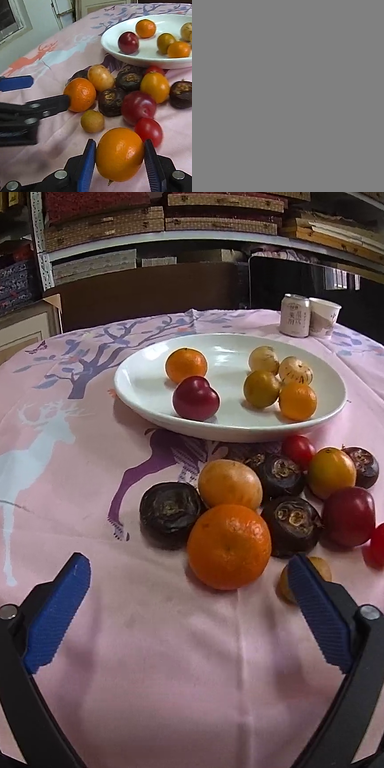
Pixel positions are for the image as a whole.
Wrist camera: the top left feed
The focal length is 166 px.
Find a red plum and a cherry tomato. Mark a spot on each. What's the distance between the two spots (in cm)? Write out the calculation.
Red plum: at (138, 106), depth ≈ 16.9 cm
Cherry tomato: at (148, 131), depth ≈ 15.0 cm
Offset in the image plane ≈ 2.3 cm
Depth offset = 16.9 - 15.0 = 1.9 cm
Distance = sqrt(offset in the image plane^2 + depth offset^2) = sqrt(2.3^2 + 1.9^2) = 3.0 cm
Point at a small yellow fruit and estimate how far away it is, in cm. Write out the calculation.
Location: (92, 121)
Edge pixels: (80, 121), (105, 121)
Size in the image = 105 - 80 = 25 px
Actual size ≈ 2.8 cm
Depth = focal length * actual size / size in the image = 166 * 2.8 / 25 = 18.6 cm
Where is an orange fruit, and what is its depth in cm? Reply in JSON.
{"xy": [120, 154], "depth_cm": 10.7}
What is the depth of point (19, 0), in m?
1.003
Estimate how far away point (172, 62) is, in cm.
21.6
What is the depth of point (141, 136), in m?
0.151
